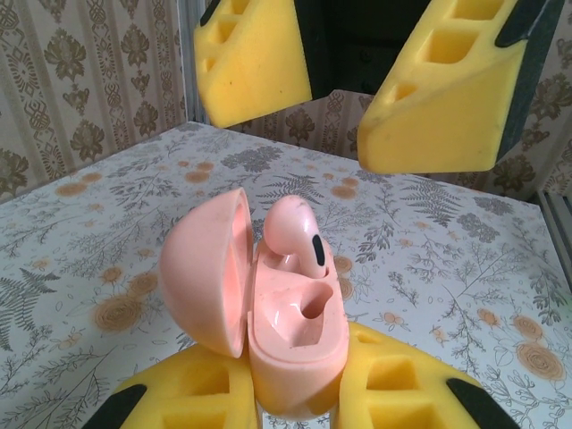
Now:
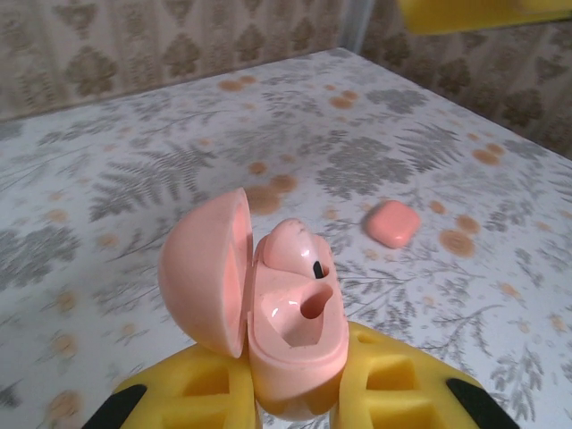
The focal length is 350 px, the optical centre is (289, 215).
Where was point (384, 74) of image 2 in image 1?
[237, 137]
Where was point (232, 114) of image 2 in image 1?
[76, 221]
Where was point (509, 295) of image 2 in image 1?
[393, 323]
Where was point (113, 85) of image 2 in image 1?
out of view
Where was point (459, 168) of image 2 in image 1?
[323, 210]
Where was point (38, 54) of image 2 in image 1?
out of view
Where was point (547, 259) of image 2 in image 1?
[416, 273]
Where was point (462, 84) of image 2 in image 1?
[309, 130]
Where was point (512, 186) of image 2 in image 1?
[372, 212]
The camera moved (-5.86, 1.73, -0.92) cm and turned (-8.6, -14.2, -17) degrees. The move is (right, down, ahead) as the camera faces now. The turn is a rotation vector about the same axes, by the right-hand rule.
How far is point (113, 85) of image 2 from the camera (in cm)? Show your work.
Same point in image 1: out of view, so can't triangulate
Estimated depth ~ 50.5 cm
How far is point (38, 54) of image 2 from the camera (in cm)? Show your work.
Same point in image 1: out of view, so can't triangulate
Estimated depth ~ 42.0 cm
